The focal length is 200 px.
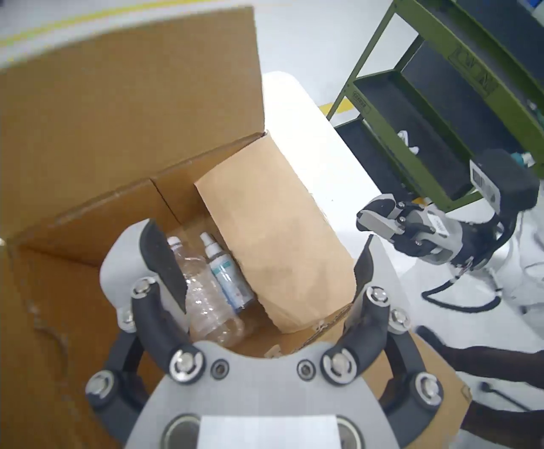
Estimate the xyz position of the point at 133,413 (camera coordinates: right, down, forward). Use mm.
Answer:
(-44, 62, 62)

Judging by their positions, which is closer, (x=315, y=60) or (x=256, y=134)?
(x=256, y=134)

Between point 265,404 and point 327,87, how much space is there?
184.8 cm

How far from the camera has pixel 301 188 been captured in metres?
0.252

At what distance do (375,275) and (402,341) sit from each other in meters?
0.027

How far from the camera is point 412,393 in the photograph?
0.063 metres

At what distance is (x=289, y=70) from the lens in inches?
57.47

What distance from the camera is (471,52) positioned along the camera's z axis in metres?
0.499

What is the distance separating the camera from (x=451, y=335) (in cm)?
108.3

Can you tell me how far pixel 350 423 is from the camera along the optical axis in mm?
55

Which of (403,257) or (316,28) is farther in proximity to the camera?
(316,28)

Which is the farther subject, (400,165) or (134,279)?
(400,165)

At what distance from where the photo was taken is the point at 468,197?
684 millimetres

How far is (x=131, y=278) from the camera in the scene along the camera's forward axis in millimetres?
87

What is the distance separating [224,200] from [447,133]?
1186 millimetres

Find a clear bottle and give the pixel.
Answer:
(203,297)

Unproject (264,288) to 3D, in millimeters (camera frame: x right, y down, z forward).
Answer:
(-1, 75, 247)

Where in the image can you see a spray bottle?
(225, 277)
